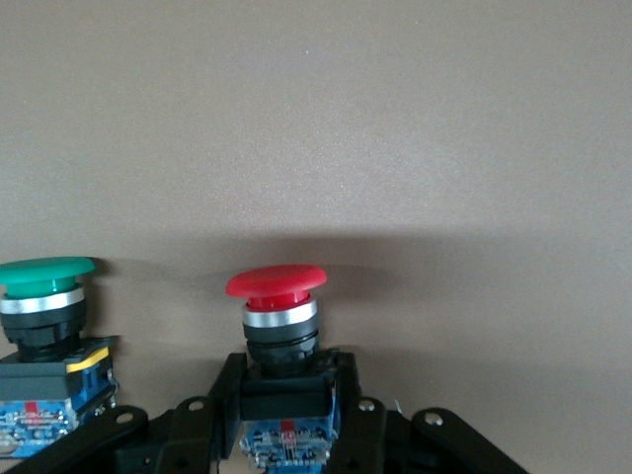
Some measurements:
- The small red cap at x=273, y=288 to the green button at x=38, y=276, how far?
A: 5.2 in B: 3.6 in
- B
- How far is the small red cap at x=273, y=288 from me, looking through this camera?
A: 5.6 in B: 0.7 in C: 1.5 in D: 2.8 in
- A
- length the small red cap at x=273, y=288 please
A: 0.2 in B: 0.8 in C: 0.4 in D: 1.5 in
- D
